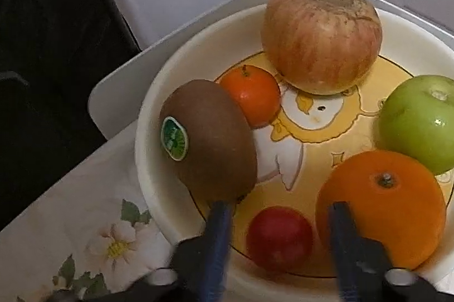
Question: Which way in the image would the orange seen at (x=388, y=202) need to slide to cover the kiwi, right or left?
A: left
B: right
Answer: A

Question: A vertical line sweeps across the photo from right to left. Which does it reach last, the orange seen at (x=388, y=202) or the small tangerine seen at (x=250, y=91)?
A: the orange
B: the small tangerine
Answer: B

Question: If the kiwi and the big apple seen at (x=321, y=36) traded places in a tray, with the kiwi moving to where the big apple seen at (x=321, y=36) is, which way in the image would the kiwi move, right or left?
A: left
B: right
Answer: B

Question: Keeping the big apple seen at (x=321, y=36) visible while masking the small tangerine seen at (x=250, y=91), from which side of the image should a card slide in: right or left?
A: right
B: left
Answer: B

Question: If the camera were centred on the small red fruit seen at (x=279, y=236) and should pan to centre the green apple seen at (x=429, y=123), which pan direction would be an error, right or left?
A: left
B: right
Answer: A

